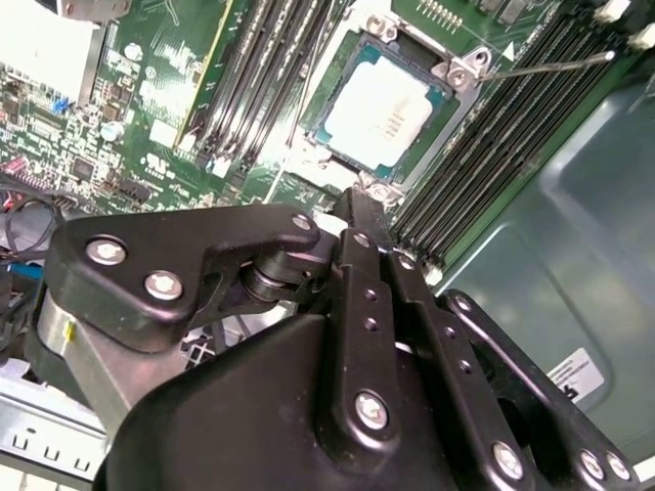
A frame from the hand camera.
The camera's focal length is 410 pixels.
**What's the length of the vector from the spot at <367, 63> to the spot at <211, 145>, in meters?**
The distance is about 0.089 m.

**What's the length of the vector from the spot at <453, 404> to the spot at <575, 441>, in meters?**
The distance is about 0.034 m.

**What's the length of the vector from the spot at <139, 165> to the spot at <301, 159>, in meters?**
The distance is about 0.096 m.

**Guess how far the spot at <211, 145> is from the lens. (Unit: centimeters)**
About 21.2 cm.

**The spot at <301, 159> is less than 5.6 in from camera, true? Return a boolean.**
False

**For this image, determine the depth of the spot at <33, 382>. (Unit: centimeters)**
22.5 cm or so.

